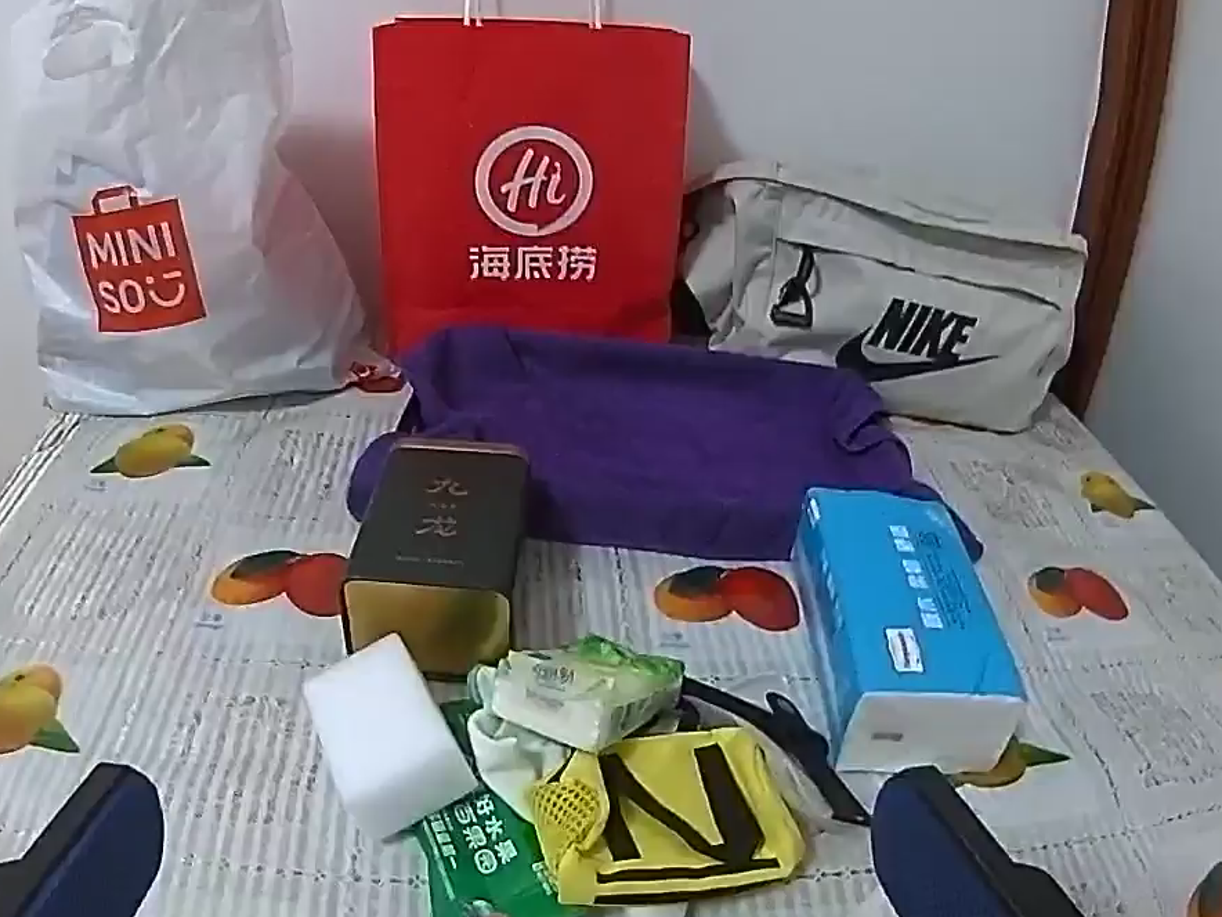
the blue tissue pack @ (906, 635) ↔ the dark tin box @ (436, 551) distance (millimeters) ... 221
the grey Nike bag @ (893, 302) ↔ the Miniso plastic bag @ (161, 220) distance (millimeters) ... 533
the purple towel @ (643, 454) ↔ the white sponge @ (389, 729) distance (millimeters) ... 310
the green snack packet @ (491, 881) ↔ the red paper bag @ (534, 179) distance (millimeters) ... 478
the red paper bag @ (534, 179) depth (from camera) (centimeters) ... 58.4
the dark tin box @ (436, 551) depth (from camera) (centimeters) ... 39.2
